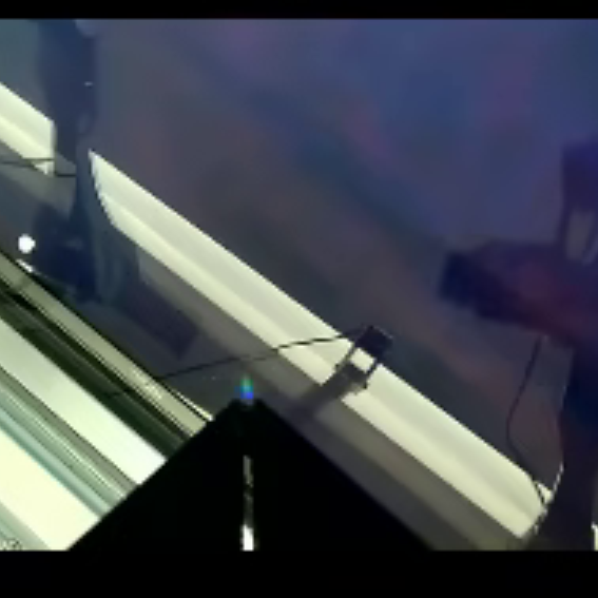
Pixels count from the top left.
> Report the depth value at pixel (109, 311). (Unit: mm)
418 millimetres
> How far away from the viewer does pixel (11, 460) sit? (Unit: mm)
414 millimetres
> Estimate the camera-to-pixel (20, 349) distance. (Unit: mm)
425 millimetres
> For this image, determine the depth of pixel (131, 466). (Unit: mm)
413 millimetres
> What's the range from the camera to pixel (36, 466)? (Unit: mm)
412 millimetres
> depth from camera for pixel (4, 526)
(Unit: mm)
406 millimetres
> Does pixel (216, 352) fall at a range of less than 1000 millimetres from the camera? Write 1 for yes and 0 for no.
1
